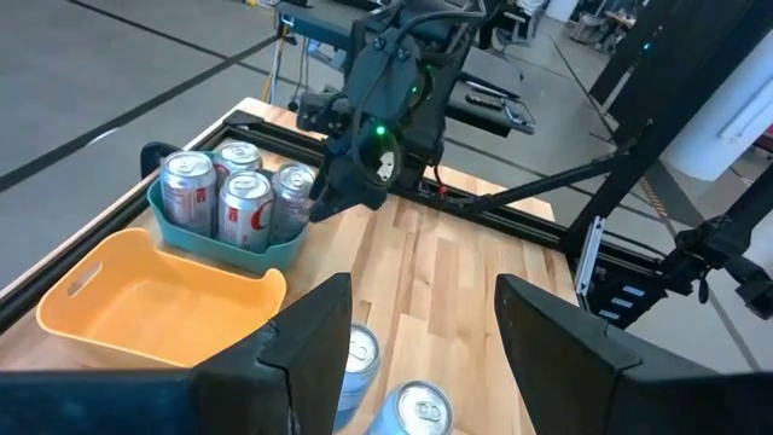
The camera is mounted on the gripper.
If the silver-grey can at (x=417, y=412) is tapped gently on its left side as the camera sees it, so it shifts a bit, are the silver can at (x=189, y=179) and the silver-grey can at (x=417, y=412) further apart or closer together afterwards? Answer in JSON.
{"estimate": "further apart"}

When shrinking the frame from the left edge only, which survives the crop longest, the silver-grey can at (x=417, y=412) or the silver can at (x=189, y=179)? Answer in JSON.
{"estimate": "the silver-grey can"}

